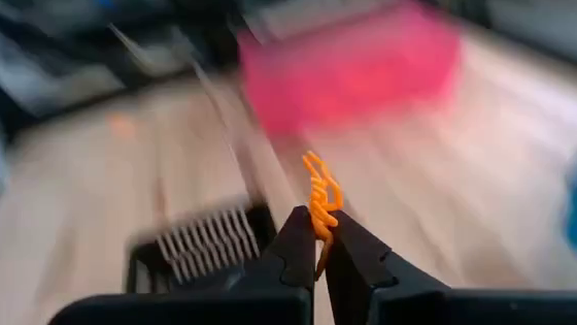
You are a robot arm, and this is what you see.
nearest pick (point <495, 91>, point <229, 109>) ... point <495, 91>
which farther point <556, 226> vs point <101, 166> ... point <101, 166>
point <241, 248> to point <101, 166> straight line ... 10.6 inches
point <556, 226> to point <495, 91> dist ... 7.8 inches
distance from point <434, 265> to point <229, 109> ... 13.4 inches
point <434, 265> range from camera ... 10.0 inches
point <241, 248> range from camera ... 11.1 inches
